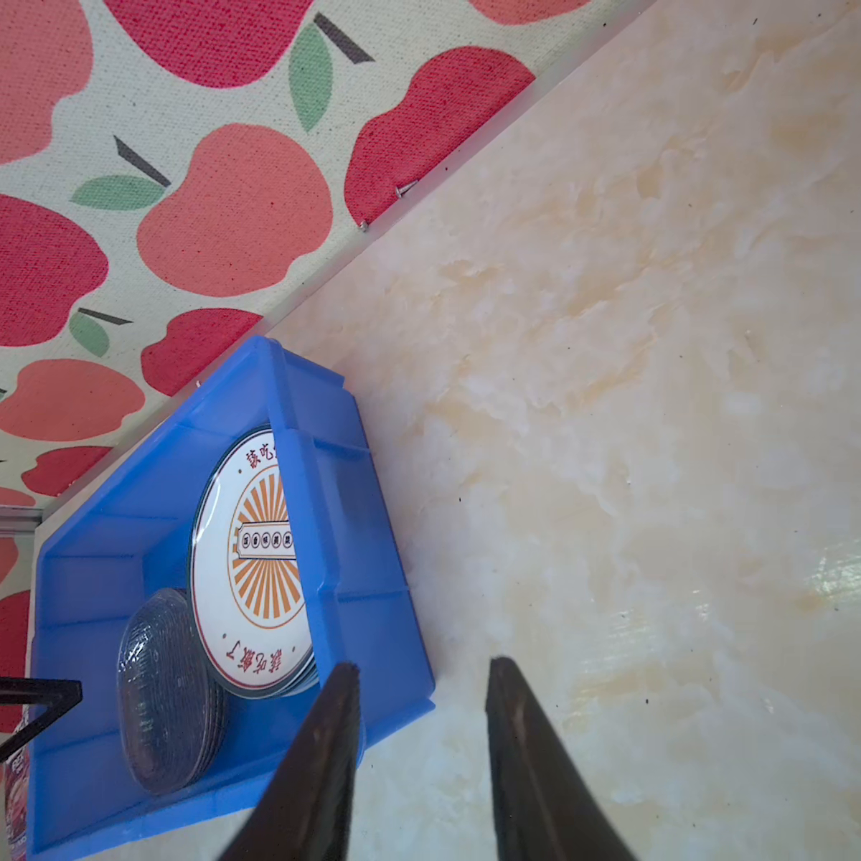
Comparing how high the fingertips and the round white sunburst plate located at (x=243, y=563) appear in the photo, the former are lower.
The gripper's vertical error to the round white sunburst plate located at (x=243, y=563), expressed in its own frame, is 18.5 centimeters down.
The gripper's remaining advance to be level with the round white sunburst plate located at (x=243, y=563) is 23.0 centimeters.
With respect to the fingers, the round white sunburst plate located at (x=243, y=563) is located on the left.
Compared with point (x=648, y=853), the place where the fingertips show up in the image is higher.
